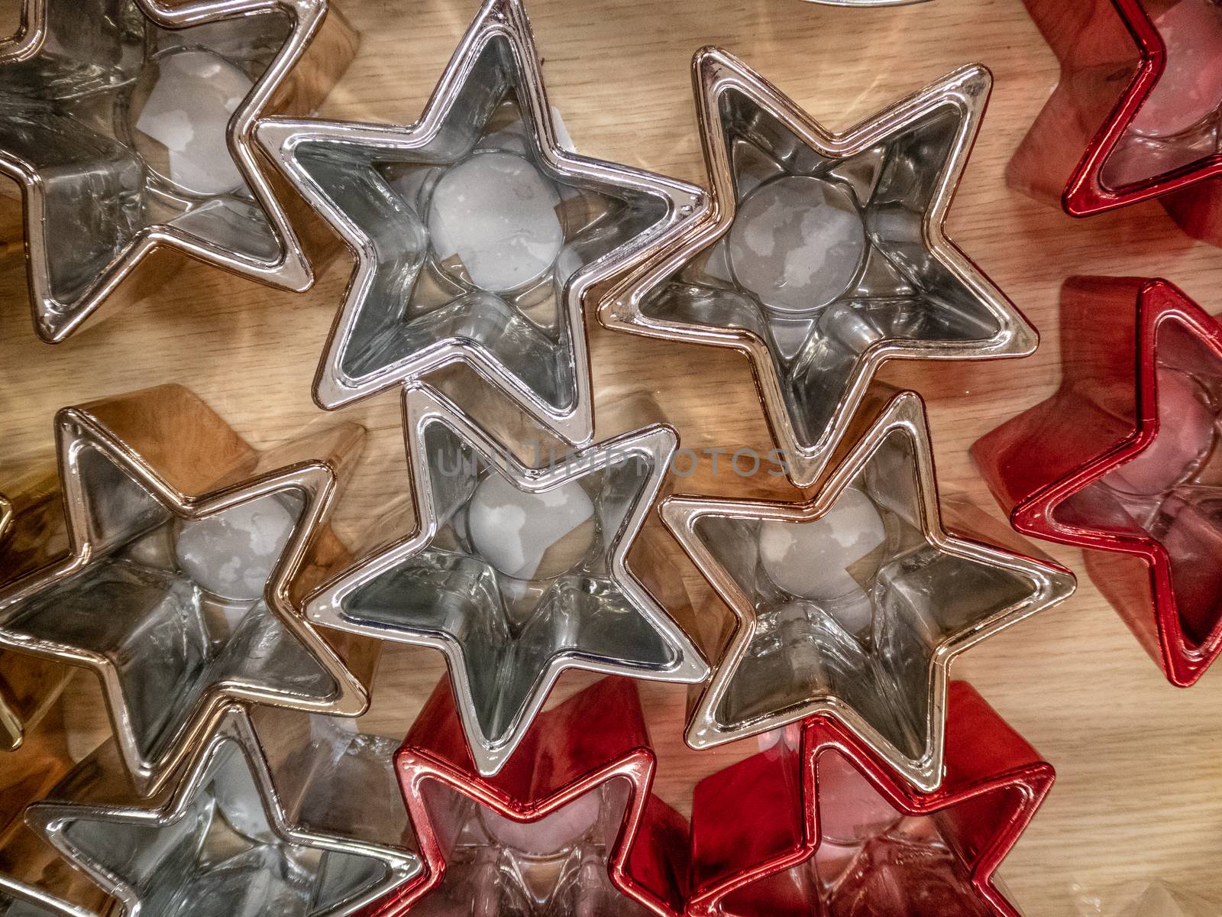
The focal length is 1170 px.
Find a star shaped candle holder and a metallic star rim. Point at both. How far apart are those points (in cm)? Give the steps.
Star shaped candle holder: at (822, 251), depth ≈ 26.5 cm
Metallic star rim: at (834, 147), depth ≈ 23.5 cm
Gap across the image ≈ 1.6 cm
Depth gap = 26.5 - 23.5 = 3.0 cm
Total distance = √(gap across the image² + depth gap²) = √(1.6² + 3.0²) = 3.4 cm
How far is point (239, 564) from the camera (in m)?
0.28
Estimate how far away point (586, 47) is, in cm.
25.7
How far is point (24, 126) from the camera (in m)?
0.26
